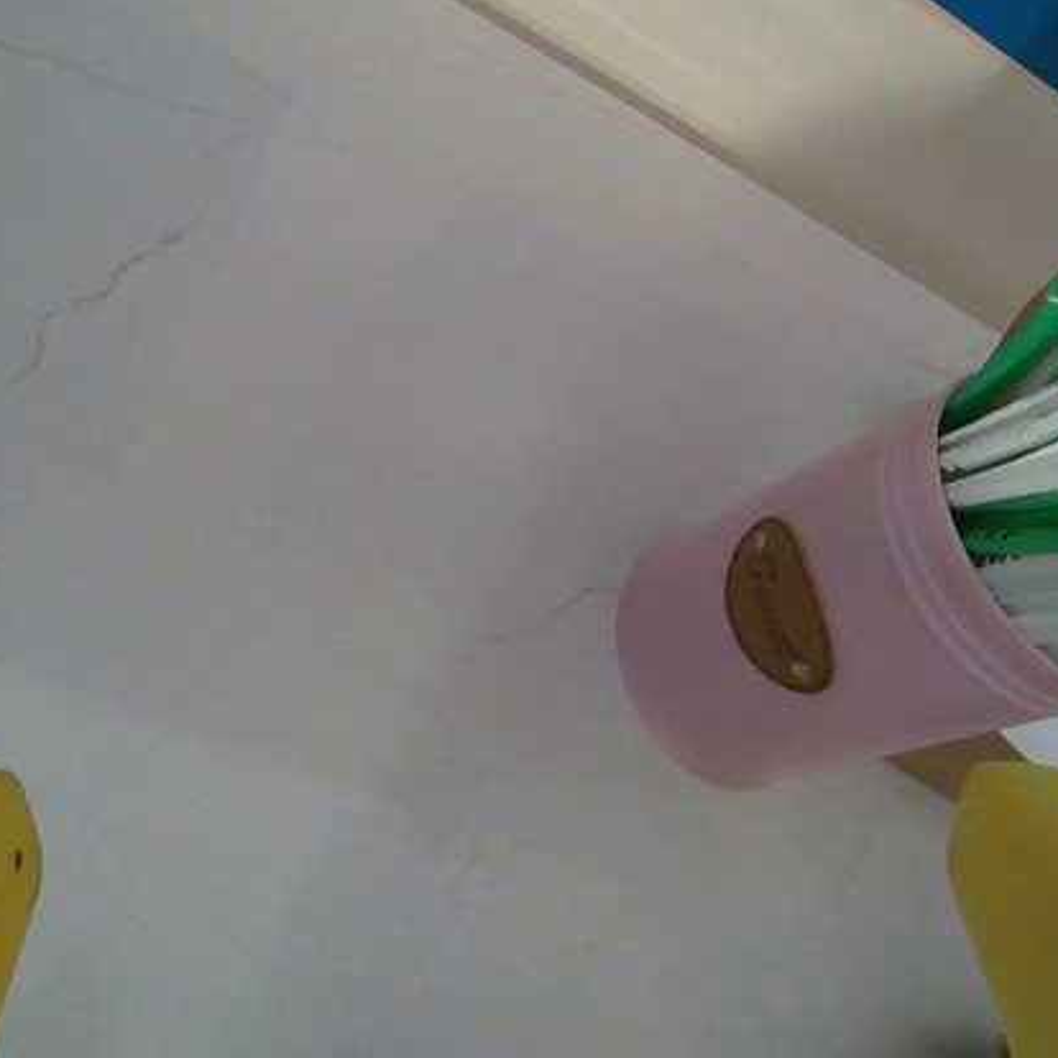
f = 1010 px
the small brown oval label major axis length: 52 millimetres
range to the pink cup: 309 millimetres
